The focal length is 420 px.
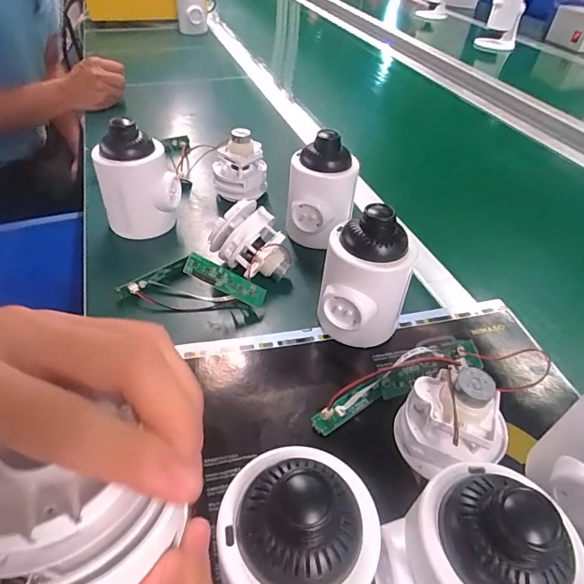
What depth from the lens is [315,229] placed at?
476mm

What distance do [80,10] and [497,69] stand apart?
1.334m

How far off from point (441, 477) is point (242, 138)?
44.7 cm

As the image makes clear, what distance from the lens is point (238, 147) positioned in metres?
0.533

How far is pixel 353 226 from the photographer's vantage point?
13.83 inches

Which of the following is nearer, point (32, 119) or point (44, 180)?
point (32, 119)

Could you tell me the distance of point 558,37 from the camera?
3.868 ft

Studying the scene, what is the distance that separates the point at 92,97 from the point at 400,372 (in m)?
0.756

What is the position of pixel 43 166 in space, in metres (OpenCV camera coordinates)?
(-0.651, -0.328, 1.110)

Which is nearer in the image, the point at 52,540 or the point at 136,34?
the point at 52,540

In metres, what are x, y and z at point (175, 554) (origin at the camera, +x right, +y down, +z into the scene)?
(-0.041, 0.093, 0.150)

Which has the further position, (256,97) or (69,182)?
(69,182)

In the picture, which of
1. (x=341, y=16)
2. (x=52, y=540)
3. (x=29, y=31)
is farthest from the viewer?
(x=341, y=16)

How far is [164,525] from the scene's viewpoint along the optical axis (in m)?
0.144

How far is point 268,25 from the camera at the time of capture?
78.65 inches

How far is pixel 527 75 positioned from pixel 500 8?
0.261 m

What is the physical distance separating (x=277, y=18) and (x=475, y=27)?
899mm

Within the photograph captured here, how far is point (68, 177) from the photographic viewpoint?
1123 millimetres

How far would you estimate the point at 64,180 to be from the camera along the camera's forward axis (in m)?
1.126

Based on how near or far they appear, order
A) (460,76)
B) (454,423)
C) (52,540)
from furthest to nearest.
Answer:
1. (460,76)
2. (454,423)
3. (52,540)

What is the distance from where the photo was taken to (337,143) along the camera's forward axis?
0.443m

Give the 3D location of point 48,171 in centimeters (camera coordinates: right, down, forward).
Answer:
(-63.8, -31.7, 111.3)

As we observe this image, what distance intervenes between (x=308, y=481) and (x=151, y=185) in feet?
1.244
